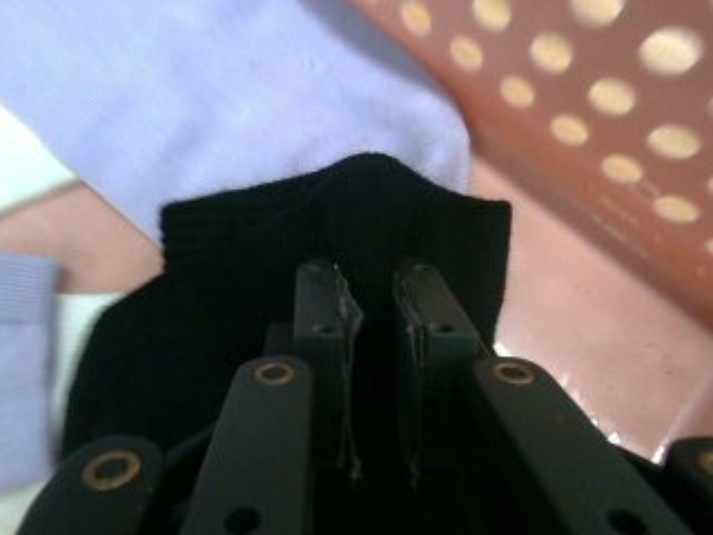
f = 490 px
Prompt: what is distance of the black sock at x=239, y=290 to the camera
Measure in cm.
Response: Roughly 10.1 centimetres.

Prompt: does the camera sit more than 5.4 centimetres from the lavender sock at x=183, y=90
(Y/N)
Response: Y

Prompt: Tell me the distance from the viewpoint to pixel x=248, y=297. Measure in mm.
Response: 101 millimetres, roughly.

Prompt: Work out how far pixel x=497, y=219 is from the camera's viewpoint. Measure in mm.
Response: It's 118 millimetres away.

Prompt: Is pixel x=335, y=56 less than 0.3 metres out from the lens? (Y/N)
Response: Y

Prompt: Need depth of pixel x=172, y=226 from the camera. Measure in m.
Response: Estimated at 0.110 metres.

